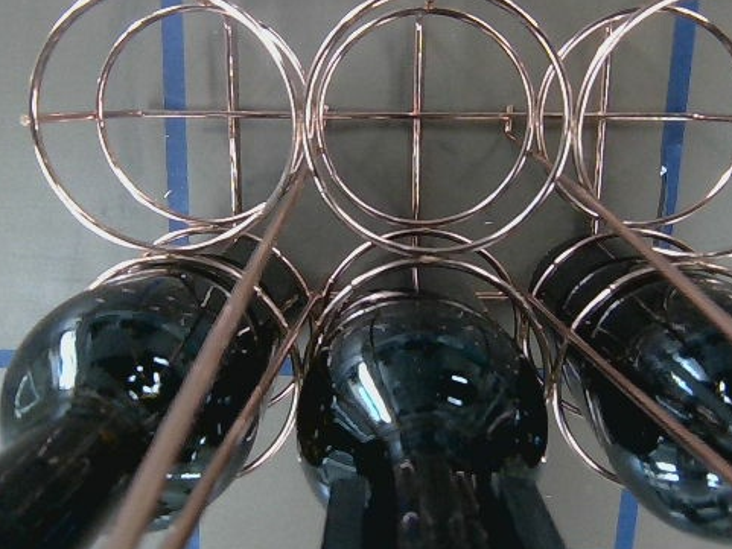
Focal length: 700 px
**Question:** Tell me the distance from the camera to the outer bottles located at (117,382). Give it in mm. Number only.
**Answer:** 178

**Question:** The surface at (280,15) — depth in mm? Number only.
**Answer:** 323

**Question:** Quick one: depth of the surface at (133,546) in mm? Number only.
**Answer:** 136

